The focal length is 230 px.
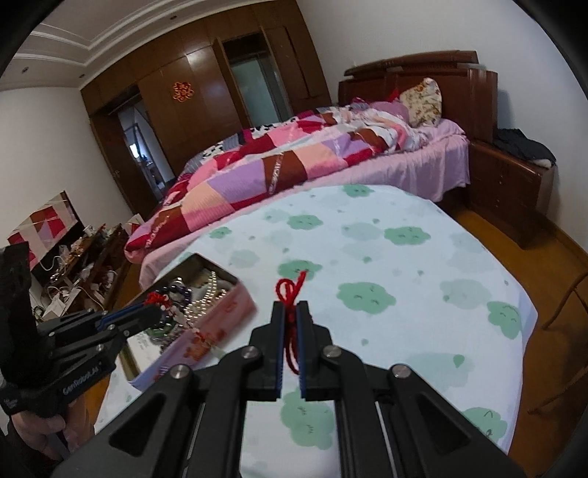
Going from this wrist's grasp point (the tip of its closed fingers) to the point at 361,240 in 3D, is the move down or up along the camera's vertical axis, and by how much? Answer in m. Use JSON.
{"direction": "up", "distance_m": 0.053}

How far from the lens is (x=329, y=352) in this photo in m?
0.08

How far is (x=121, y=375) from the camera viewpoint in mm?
230

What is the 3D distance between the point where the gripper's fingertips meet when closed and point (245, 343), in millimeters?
154

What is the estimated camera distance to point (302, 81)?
2.64m

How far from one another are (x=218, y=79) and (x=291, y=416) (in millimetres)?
3561

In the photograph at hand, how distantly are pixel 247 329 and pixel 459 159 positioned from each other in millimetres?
1383

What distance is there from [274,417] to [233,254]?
294mm

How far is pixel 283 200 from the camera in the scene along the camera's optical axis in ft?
1.68

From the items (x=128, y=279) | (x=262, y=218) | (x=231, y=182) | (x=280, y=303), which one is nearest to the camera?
(x=280, y=303)

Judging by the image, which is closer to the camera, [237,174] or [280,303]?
[280,303]

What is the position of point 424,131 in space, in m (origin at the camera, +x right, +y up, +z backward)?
(0.794, 0.694, -0.991)

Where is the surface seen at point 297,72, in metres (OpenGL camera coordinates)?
(0.141, 2.622, -2.538)

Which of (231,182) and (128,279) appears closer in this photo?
(231,182)

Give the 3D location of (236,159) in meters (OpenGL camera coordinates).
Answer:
(-0.269, 0.490, -1.106)

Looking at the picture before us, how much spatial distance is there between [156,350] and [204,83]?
3.42 m

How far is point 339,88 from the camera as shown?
2.24 m

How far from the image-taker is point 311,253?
343 millimetres

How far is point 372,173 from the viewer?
912mm

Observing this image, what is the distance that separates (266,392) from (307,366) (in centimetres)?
1.8

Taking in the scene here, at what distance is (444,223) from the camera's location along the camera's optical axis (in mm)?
284

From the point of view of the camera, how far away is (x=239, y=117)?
9.223 ft

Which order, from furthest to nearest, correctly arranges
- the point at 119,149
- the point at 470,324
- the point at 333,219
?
1. the point at 119,149
2. the point at 333,219
3. the point at 470,324

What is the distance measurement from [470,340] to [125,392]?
424 millimetres

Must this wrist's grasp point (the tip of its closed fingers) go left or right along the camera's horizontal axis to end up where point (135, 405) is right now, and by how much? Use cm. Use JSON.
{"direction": "left", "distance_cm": 4.9}

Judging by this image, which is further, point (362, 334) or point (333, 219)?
point (333, 219)

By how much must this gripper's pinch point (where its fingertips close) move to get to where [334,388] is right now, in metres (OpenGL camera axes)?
(0.015, -0.010, 0.064)
